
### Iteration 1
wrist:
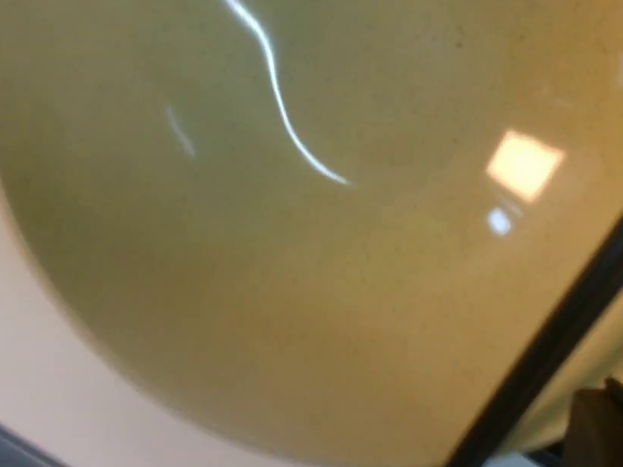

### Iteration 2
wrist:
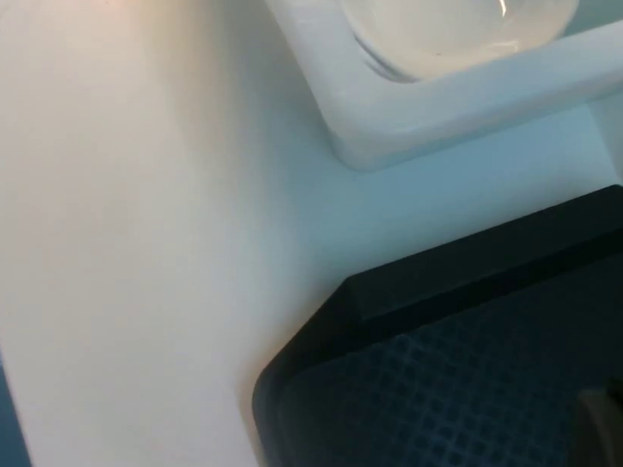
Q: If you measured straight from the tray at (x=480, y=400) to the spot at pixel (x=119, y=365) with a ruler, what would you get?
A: roughly 0.194 metres
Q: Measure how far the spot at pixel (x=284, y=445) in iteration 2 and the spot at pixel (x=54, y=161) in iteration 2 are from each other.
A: roughly 0.201 metres
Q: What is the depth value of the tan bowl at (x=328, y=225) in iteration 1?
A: roughly 0.258 metres
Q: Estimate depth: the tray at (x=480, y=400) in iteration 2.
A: roughly 0.371 metres
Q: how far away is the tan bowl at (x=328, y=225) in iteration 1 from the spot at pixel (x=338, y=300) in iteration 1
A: roughly 0.030 metres
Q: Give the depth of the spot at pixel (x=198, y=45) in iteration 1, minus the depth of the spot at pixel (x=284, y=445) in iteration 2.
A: -0.108 metres
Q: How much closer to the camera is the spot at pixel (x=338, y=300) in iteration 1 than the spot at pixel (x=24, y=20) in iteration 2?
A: 0.176 metres
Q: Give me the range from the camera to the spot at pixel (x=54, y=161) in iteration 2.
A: roughly 0.400 metres
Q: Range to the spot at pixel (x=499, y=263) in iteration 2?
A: roughly 0.369 metres
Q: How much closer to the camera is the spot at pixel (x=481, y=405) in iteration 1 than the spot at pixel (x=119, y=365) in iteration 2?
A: 0.165 metres
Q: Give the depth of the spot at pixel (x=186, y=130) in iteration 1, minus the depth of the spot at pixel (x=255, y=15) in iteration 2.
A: -0.177 metres
